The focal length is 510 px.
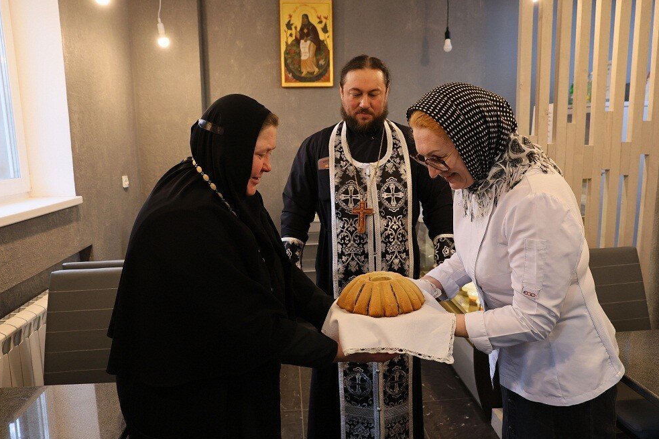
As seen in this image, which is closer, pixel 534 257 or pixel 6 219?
pixel 534 257

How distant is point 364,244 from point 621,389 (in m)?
1.39

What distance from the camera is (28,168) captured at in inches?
127

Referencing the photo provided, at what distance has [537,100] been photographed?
285cm

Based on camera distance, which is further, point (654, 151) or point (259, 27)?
point (259, 27)

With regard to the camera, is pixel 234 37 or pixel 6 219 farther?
pixel 234 37

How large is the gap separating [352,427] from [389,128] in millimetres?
1462

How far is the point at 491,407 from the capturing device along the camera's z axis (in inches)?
122

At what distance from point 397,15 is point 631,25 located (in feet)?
7.52

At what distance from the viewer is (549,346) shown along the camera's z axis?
4.58ft

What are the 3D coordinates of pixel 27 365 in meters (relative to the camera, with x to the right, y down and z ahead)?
(-1.45, 0.70, 2.43)

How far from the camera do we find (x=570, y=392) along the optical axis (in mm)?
1376

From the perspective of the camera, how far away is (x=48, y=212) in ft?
9.28

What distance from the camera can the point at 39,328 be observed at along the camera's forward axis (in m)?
2.55

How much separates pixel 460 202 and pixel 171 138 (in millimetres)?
4043

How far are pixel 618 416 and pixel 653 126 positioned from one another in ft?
6.02

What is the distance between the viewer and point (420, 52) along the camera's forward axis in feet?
17.7

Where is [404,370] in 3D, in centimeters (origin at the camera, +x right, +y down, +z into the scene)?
(36, 72, 241)

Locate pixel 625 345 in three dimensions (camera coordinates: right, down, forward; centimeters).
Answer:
(113, 48, 193)

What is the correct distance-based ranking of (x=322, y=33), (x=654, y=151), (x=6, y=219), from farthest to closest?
(x=322, y=33) → (x=654, y=151) → (x=6, y=219)

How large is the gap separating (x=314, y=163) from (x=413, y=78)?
131 inches

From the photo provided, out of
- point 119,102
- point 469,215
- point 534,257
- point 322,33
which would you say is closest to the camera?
point 534,257

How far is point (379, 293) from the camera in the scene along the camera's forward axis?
151 centimetres
